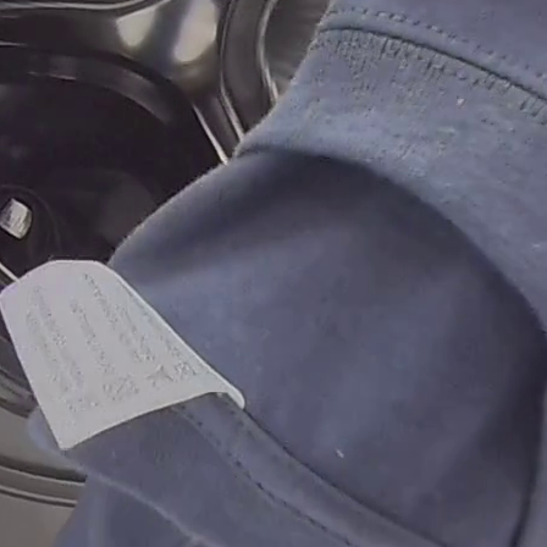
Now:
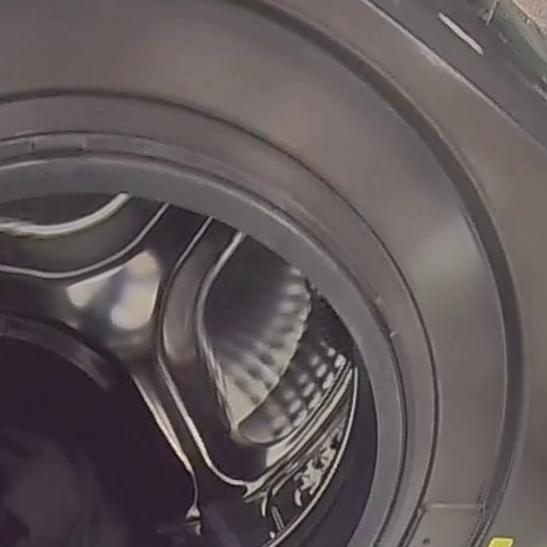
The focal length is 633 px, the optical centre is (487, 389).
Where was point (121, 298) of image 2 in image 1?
[179, 32]
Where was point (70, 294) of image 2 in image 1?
[121, 30]
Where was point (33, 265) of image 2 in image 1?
out of view
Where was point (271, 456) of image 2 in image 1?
hidden
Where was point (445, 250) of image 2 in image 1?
out of view
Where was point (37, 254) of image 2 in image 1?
out of view
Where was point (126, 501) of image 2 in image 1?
hidden
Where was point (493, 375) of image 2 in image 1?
out of view
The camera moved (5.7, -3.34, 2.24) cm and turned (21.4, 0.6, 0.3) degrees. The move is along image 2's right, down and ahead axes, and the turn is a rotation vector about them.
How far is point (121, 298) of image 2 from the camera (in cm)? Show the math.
In image 1: (179, 32)
Lens distortion: too large to triangulate
Depth by eye ≈ 49.2 cm
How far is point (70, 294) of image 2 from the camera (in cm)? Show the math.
In image 1: (121, 30)
Lens distortion: too large to triangulate
Depth by eye ≈ 47.0 cm
